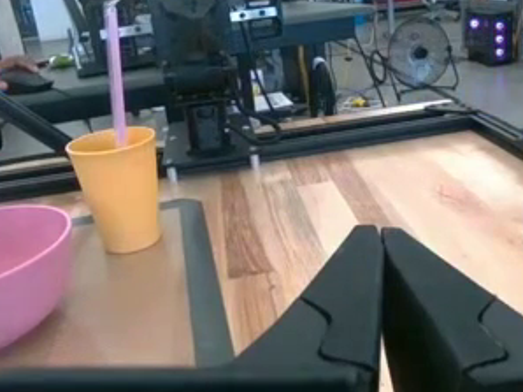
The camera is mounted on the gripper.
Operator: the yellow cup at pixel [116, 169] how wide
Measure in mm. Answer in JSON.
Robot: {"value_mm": 62}
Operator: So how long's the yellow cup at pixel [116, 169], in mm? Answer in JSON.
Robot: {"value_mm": 120}
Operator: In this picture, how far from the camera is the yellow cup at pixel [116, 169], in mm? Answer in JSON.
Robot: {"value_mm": 499}
